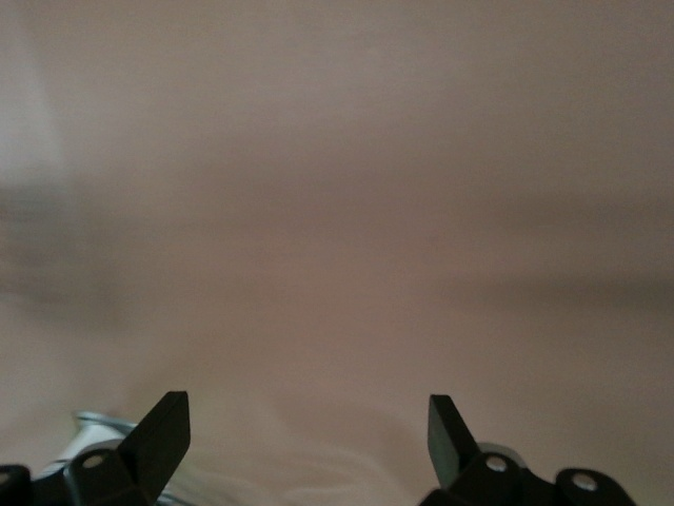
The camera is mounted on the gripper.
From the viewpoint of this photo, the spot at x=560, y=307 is 18.7 in away.
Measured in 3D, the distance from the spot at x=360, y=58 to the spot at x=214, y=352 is 19.6 in.
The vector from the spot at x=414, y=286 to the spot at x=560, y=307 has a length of 6.8 in.
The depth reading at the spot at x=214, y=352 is 26.5 in.
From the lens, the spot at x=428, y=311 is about 20.8 in away.
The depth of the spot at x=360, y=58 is 18.1 in.
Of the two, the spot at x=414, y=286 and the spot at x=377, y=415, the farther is the spot at x=377, y=415.
